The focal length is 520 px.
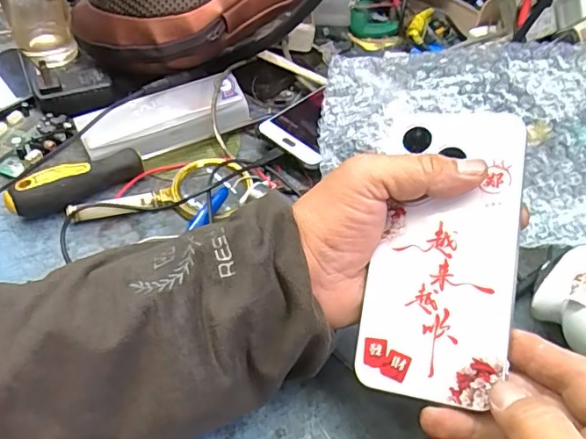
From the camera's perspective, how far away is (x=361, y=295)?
0.29m

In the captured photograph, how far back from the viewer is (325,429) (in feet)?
1.09

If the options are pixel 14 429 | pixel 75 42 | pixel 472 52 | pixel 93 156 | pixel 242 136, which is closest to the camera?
pixel 14 429

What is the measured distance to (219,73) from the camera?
1.671 ft

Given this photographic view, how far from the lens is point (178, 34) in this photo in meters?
0.47

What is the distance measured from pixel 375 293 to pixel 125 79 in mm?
355

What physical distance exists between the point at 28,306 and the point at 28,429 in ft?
0.20

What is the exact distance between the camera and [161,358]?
263 millimetres

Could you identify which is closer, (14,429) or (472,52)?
(14,429)

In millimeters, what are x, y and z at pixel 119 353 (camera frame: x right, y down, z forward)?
(-87, 67, 258)

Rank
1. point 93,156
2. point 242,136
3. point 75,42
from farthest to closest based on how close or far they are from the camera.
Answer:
point 75,42, point 242,136, point 93,156

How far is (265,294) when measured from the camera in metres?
0.26

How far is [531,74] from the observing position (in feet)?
1.28

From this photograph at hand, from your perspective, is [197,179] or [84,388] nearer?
[84,388]

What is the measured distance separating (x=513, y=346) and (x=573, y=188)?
180 mm

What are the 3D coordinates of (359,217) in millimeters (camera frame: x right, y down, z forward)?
(35, -1, 273)

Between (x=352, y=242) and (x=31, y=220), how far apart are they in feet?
0.95

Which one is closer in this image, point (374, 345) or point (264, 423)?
point (374, 345)

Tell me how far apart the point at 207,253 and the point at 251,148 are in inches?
9.80

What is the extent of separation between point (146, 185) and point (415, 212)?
265mm

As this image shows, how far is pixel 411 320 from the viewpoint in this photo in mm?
278

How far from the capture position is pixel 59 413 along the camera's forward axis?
0.26 m

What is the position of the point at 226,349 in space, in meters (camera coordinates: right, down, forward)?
(-0.034, 0.066, 0.264)
